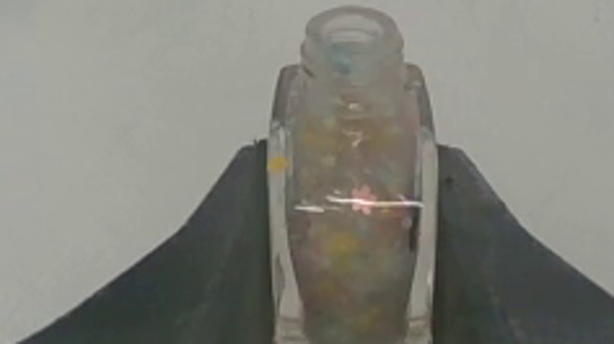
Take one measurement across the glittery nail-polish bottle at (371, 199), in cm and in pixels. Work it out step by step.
Real size ≈ 1.9 cm
Edge pixels: (273, 199), (433, 199)
Apparent size = 433 - 273 = 160 px
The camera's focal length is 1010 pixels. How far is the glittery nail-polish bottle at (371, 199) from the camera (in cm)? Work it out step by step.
Distance = focal length × real size / apparent size = 1010 × 1.9 / 160 = 12.0 cm
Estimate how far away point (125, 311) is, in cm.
8.7
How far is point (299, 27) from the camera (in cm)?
51.0
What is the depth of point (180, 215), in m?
0.454
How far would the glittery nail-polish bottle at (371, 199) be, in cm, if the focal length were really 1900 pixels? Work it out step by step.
Distance = focal length × real size / apparent size = 1900 × 1.9 / 160 = 22.6 cm
